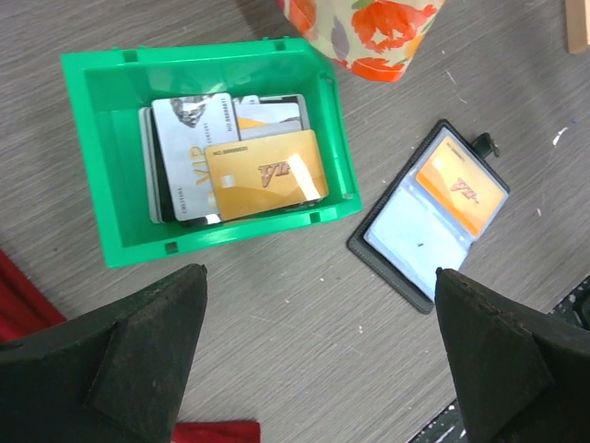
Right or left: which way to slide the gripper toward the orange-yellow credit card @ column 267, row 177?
left
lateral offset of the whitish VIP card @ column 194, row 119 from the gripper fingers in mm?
90 to the left
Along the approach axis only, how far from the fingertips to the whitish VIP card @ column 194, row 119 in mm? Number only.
155
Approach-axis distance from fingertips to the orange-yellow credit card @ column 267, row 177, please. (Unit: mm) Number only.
136
